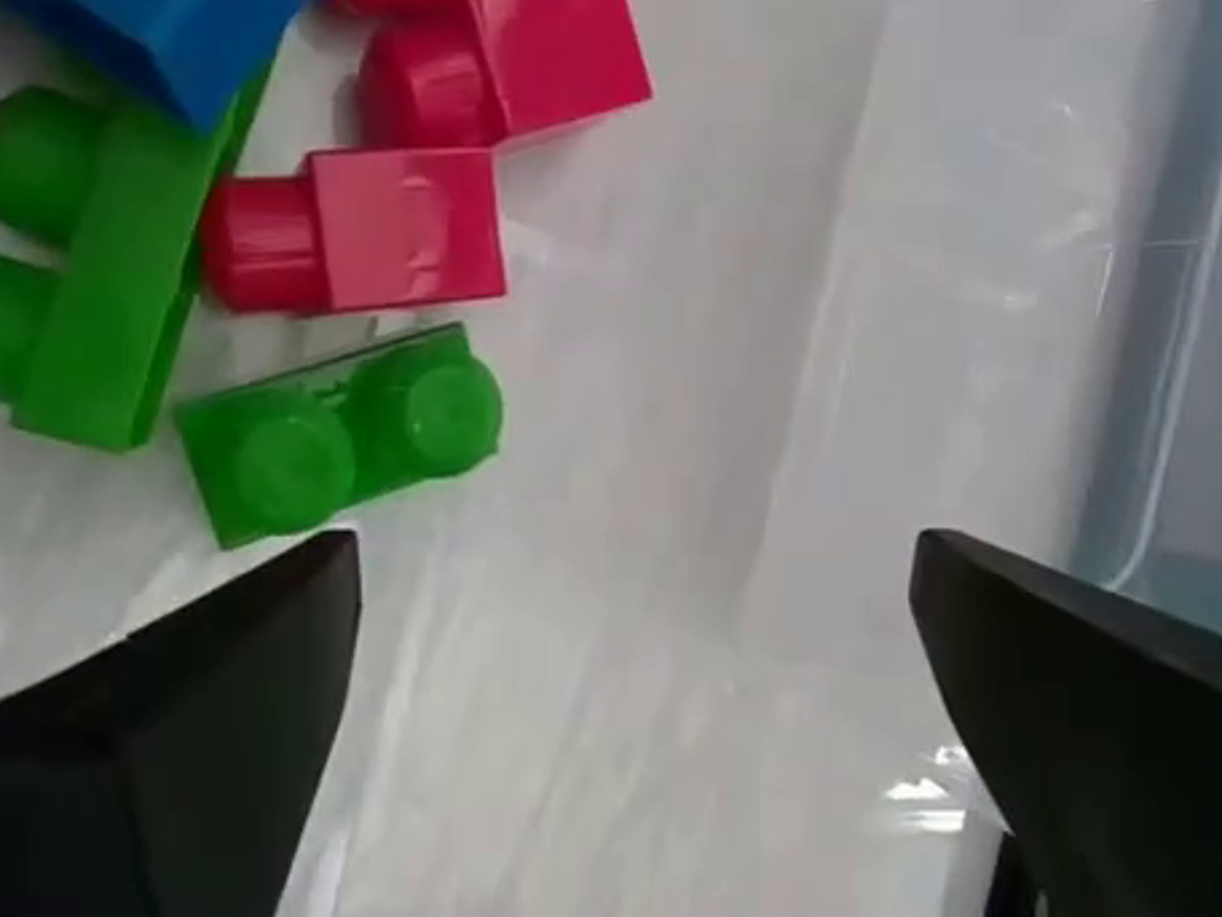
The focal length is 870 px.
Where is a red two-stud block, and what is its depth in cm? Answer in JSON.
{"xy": [368, 234], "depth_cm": 16.9}
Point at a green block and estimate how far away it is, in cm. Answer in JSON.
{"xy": [320, 438], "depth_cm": 16.5}
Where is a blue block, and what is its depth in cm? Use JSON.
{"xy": [175, 17], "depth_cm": 12.3}
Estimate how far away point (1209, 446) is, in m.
0.302
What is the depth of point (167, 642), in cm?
7.4
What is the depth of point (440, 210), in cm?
17.4
